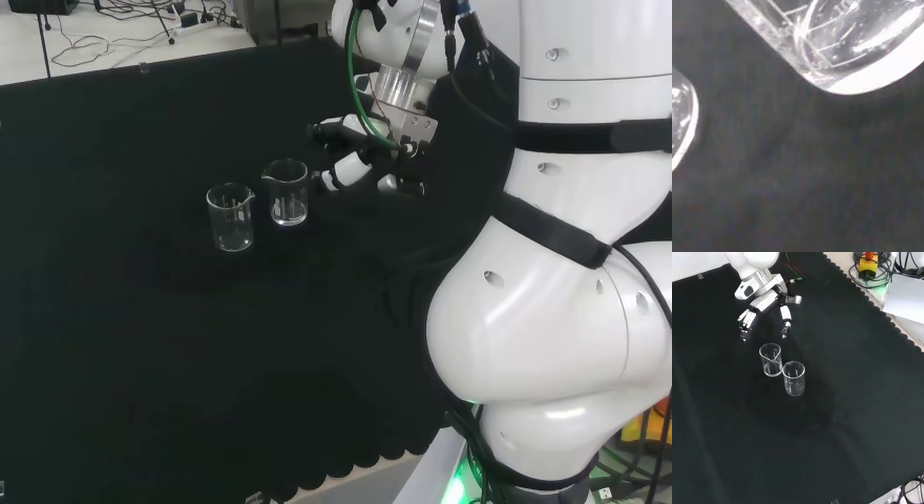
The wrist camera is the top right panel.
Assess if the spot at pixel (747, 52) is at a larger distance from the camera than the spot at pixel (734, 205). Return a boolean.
true

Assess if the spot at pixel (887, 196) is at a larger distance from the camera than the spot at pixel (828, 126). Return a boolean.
false

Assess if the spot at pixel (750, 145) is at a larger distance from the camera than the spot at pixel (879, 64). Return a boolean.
true

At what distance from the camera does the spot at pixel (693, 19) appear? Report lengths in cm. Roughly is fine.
about 30 cm

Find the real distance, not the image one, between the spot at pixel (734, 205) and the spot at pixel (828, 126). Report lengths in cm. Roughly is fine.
about 4 cm

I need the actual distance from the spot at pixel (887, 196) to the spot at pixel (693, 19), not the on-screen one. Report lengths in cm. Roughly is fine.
about 15 cm

